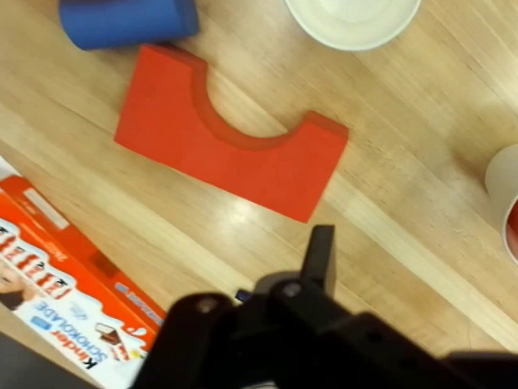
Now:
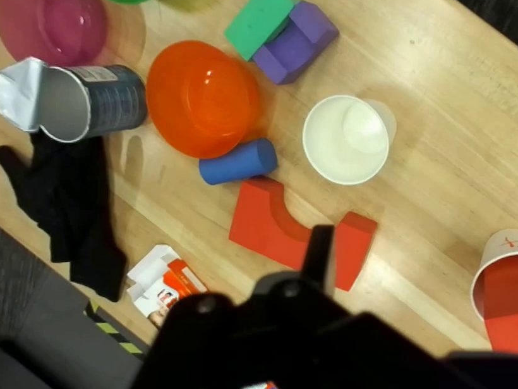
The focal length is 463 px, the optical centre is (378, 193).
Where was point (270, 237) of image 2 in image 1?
[189, 140]
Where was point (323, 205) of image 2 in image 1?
[269, 98]
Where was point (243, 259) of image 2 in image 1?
[133, 178]
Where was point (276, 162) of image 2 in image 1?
[197, 23]
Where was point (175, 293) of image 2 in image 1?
[12, 229]
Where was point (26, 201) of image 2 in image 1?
out of view
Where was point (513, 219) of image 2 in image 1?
out of view
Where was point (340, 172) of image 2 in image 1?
[329, 33]
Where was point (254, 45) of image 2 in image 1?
out of view
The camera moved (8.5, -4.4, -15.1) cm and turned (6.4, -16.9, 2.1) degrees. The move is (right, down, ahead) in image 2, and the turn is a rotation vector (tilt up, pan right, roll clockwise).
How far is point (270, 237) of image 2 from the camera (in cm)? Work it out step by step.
In image 1: (189, 140)
Lens distortion: small
Without the rotation = (189, 140) rotated by (-6.4, 16.9, -2.1) degrees = (335, 198)
Parallax in x = 335 - 270 = 65 px
Pixels from centre = 335 - 378 = -43 px
Depth = (focal length · move right - pixels from centre · move ahead) / parallax = (463 · 8.5 - (-43) · (-15.1)) / 65 = (3935.5 - 649.3) / 65 = 3286.2 / 65 = 50.6 cm
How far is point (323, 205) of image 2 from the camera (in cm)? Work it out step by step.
In image 1: (269, 98)
Lens distortion: small
Without the rotation = (269, 98) rotated by (-6.4, 16.9, -2.1) degrees = (406, 154)
Parallax in x = 406 - 323 = 83 px
Pixels from centre = 406 - 378 = 28 px
Depth = (focal length · move right - pixels from centre · move ahead) / parallax = (463 · 8.5 - 28 · (-15.1)) / 83 = (3935.5 - (-422.8)) / 83 = 4358.3 / 83 = 52.5 cm
